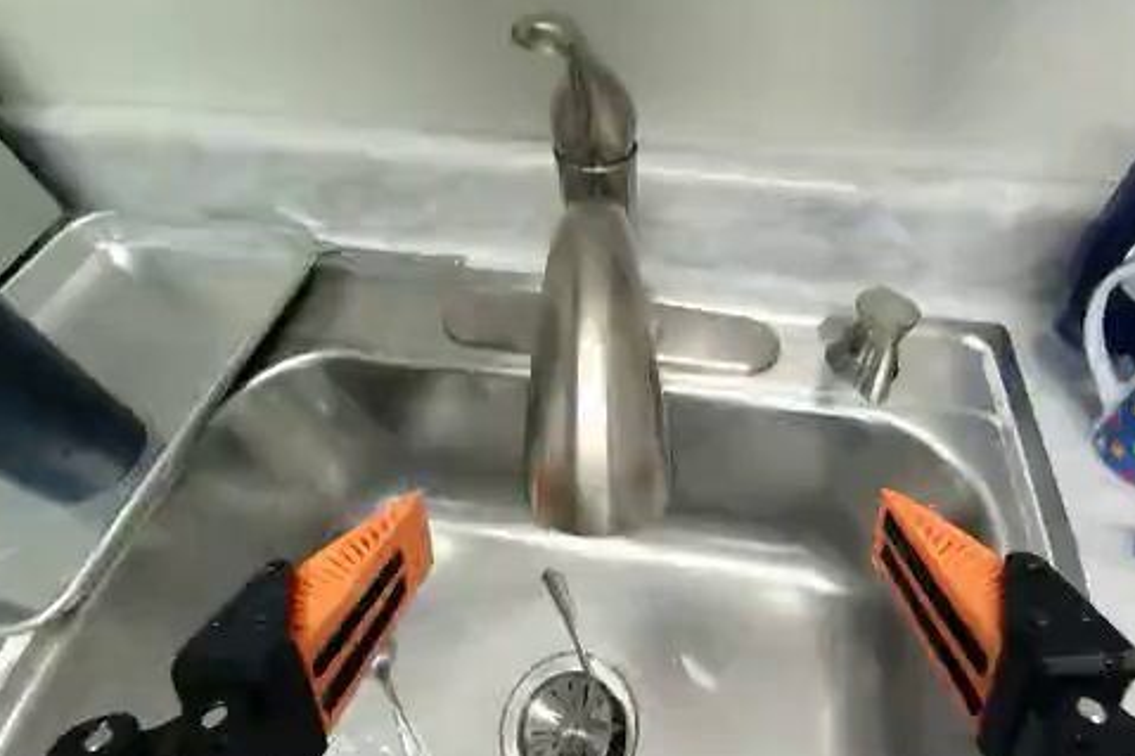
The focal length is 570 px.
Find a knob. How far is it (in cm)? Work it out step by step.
Pixel: (877, 344)
Endpoints: (852, 380), (897, 291)
Apparent span = √((897 - 852)² + (380 - 291)²) = 100 px
Actual span ≈ 7.0 cm
Depth = focal length · actual span / apparent span = 570 · 7.0 / 100 = 39.9 cm
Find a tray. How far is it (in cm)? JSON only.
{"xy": [188, 297], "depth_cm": 47.0}
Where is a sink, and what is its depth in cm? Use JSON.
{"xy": [792, 735], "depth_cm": 46.7}
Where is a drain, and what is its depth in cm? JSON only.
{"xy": [567, 731], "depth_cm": 47.6}
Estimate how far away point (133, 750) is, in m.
0.101
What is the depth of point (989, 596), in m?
0.128
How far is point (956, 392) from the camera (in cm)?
41.3
